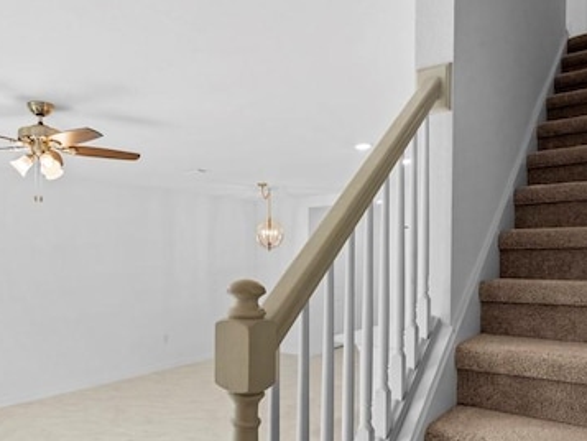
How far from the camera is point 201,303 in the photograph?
24.0 ft

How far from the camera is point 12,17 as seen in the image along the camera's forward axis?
2.00 m

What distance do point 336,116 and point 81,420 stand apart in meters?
3.48

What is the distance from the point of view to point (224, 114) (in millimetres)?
3480

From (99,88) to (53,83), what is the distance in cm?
24

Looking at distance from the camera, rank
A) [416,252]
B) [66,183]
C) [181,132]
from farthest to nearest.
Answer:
[66,183], [181,132], [416,252]

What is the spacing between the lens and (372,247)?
1368 millimetres

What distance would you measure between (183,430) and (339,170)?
3042 mm

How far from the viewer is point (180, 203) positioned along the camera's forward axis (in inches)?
278

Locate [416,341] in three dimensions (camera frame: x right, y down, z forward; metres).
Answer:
(0.36, 0.37, 1.63)

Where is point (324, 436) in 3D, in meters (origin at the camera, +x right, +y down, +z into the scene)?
(0.07, 0.54, 1.29)

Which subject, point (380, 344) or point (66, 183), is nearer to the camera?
point (380, 344)

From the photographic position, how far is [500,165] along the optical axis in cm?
229

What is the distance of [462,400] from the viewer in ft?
5.66

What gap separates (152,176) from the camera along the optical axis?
19.4ft

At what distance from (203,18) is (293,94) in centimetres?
105

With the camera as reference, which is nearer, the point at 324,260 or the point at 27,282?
the point at 324,260

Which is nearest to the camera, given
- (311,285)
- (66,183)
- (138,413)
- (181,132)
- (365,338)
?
(311,285)

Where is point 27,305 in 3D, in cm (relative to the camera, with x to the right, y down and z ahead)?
(-283, 89, 523)

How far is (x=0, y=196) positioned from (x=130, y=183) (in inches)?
62.6

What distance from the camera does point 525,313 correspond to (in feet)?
6.25

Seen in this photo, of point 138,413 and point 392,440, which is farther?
point 138,413

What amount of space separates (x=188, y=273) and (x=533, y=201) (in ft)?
17.9
